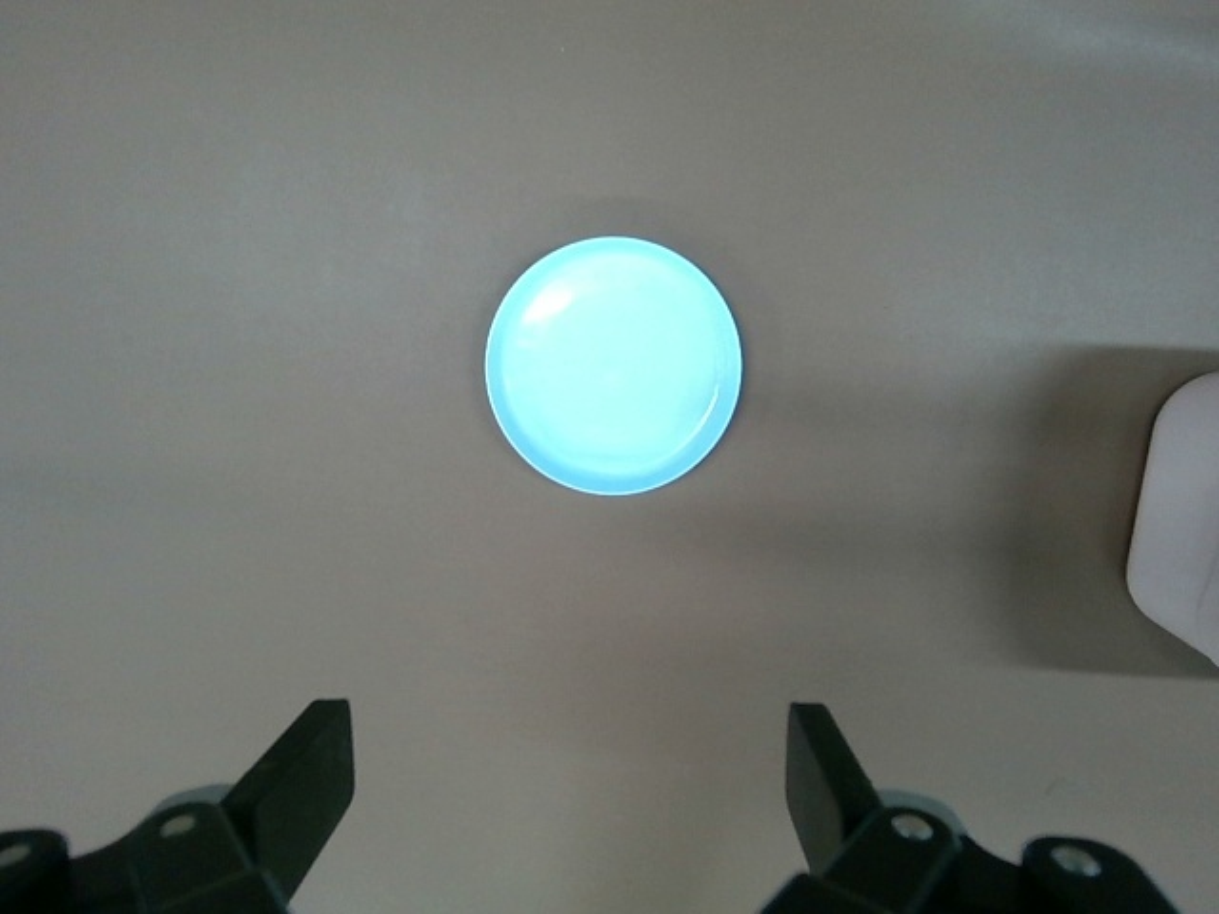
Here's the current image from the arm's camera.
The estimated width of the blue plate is 18.5 centimetres.
